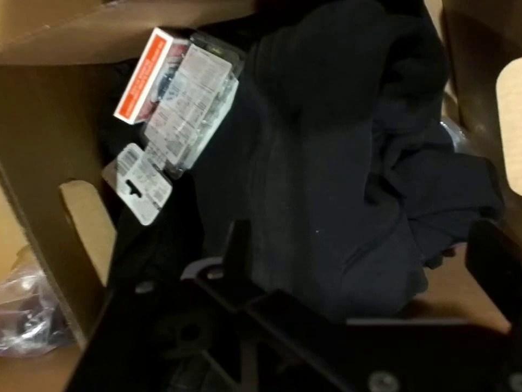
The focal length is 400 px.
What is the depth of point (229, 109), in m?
0.347
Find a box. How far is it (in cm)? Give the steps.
Location: (166, 49)
Edge pixels: (128, 123), (172, 35)
Size in the image = √((172 - 128)² + (123 - 35)²) = 98 px
Real size ≈ 9.0 cm
Depth = focal length · real size / size in the image = 400 · 9.0 / 98 = 36.7 cm
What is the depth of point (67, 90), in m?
0.374
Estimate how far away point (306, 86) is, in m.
0.293
